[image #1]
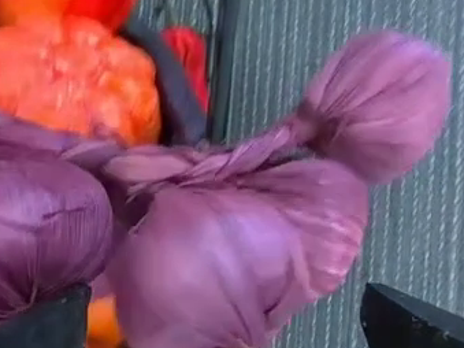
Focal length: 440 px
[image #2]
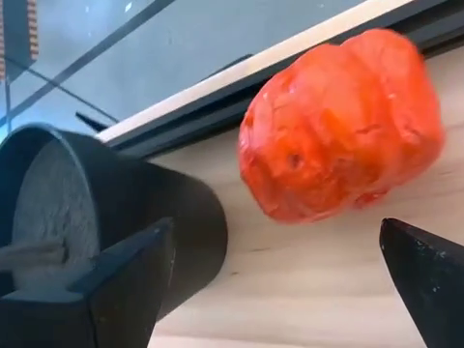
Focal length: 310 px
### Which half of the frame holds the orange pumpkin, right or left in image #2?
right

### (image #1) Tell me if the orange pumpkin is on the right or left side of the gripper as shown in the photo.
left

